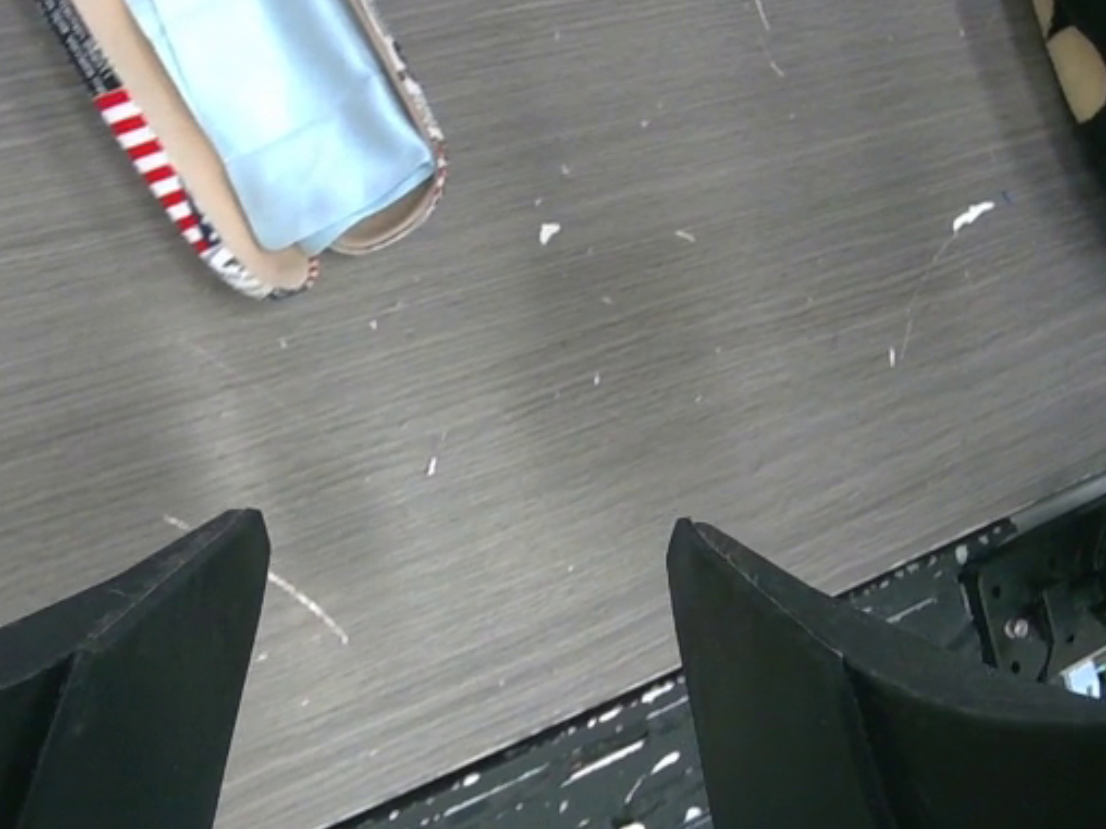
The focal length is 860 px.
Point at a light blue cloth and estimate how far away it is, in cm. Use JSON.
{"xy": [238, 3], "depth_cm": 28.9}
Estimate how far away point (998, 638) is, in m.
0.41
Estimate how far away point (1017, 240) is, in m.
0.44
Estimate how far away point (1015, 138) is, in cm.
43.7
